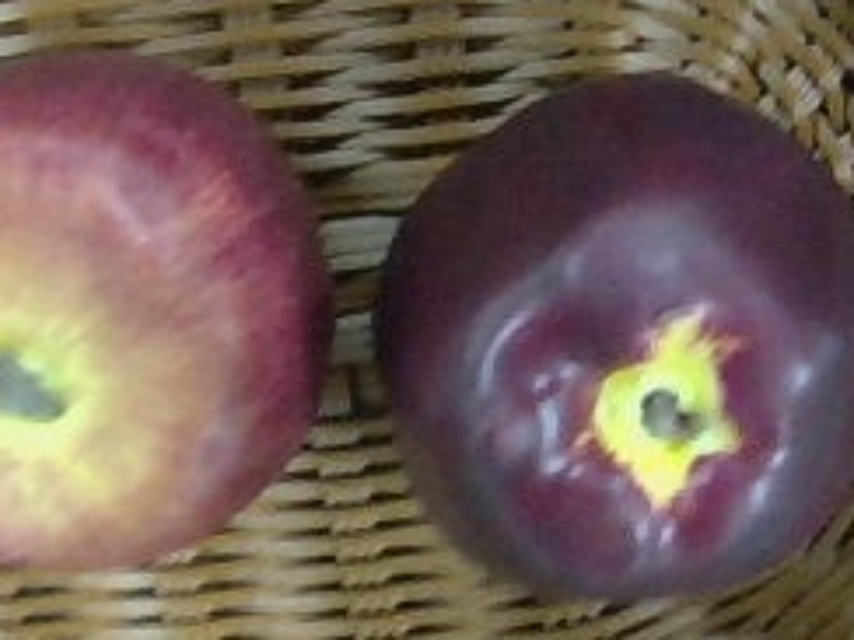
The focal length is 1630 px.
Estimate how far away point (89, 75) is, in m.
0.224
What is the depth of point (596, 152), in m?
0.215
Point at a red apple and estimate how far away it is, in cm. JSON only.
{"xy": [68, 285], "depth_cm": 21.4}
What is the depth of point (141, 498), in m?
0.221
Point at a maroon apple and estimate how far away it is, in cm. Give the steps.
Pixel: (635, 295)
Edges: (633, 78), (633, 596)
Span in pixels = 596 - 78 = 518 px
True span: about 7.1 cm
Distance from the camera = focal length * true span / span in pixels = 1630 * 7.1 / 518 = 22.3 cm
